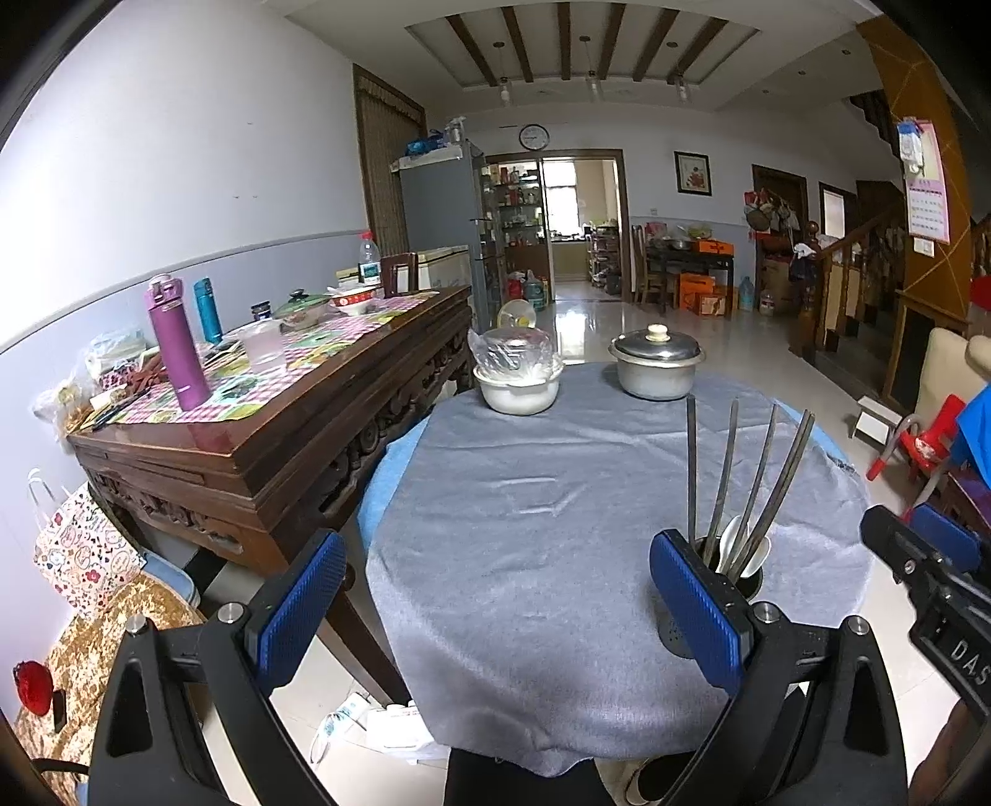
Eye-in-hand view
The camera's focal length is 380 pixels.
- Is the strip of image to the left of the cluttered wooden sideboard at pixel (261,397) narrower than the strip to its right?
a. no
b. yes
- b. yes
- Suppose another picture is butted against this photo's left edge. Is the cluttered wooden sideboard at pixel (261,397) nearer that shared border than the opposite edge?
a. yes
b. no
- a. yes
